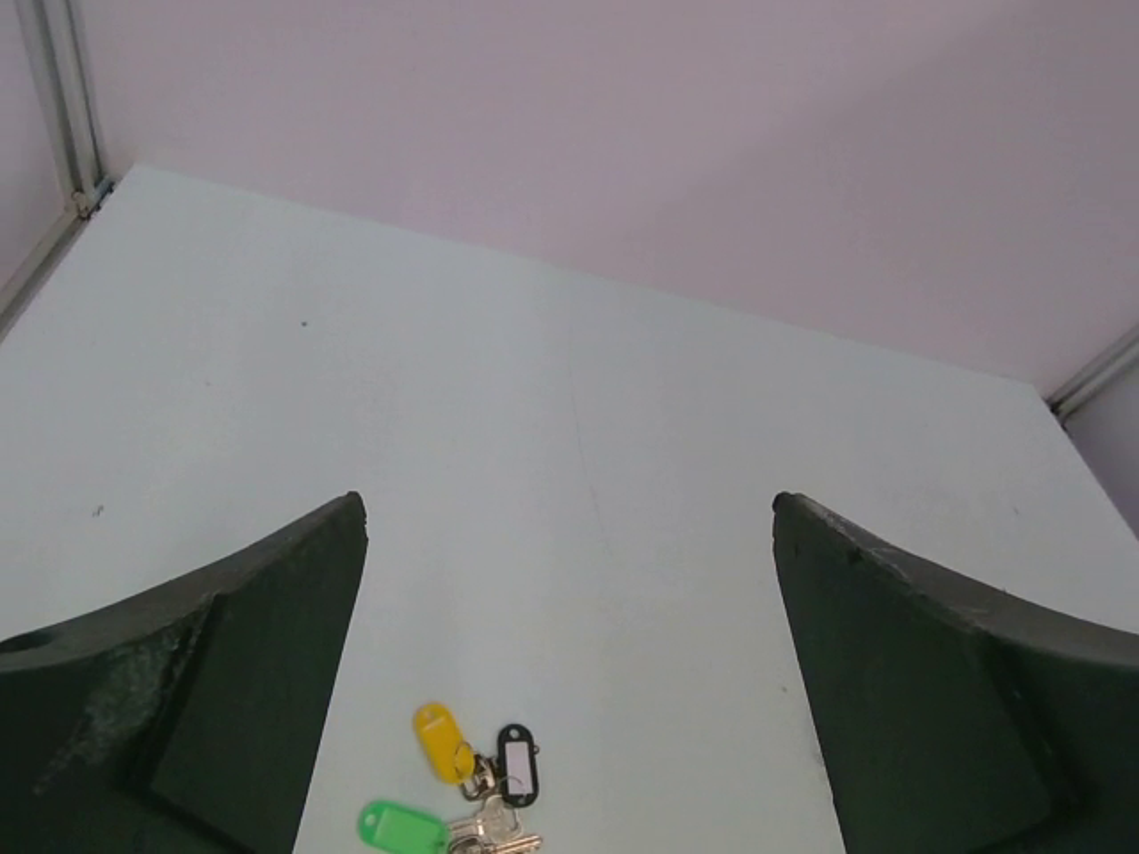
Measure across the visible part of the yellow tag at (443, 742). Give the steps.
Physical size ≈ 4.8 cm
Endpoints: (424, 705), (464, 780)
Size in pixels = sqrt((464 - 424)^2 + (780 - 705)^2) = 85 px
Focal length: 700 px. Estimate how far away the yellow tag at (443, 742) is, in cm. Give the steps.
Distance = focal length * physical size / size in pixels = 700 * 4.8 / 85 = 39.5 cm
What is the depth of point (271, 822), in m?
0.104
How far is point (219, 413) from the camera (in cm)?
49.6
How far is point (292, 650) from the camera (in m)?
0.111
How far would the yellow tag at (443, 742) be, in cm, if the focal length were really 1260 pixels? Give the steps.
Distance = focal length * physical size / size in pixels = 1260 * 4.8 / 85 = 71.2 cm
